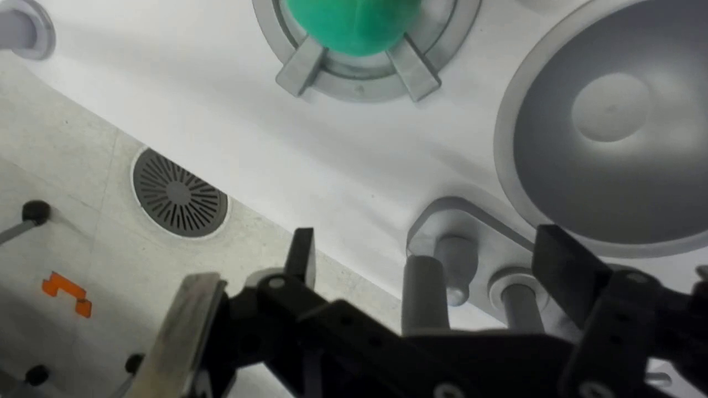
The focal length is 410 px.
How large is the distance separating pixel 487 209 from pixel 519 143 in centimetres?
5.0

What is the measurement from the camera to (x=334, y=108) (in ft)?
0.893

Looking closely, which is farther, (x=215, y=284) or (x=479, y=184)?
(x=479, y=184)

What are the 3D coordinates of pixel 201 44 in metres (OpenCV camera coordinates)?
(-0.106, -0.107, 0.278)

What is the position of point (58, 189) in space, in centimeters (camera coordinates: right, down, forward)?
(-93.0, -3.6, 127.1)

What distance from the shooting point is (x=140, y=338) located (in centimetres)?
146.5

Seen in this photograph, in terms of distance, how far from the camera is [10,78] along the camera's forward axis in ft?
3.766

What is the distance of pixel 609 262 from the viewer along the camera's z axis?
272 millimetres

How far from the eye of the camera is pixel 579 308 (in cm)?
13.1

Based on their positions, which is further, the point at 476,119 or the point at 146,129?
the point at 146,129

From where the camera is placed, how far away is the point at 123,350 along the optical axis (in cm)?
151.6

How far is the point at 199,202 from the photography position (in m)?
1.147

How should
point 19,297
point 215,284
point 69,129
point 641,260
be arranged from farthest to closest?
point 19,297 > point 69,129 > point 641,260 > point 215,284

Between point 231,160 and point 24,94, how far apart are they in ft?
4.063

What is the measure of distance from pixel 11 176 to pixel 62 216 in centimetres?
19.8

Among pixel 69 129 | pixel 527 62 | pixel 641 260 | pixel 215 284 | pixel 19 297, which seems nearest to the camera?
pixel 215 284

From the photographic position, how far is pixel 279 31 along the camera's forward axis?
0.259 metres

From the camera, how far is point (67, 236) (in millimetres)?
1349

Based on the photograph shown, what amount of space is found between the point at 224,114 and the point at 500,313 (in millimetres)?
239

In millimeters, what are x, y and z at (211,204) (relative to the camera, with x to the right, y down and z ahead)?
(-406, 10, 1139)

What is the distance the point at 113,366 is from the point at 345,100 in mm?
1754

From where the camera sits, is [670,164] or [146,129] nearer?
[670,164]

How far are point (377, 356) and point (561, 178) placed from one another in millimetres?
222
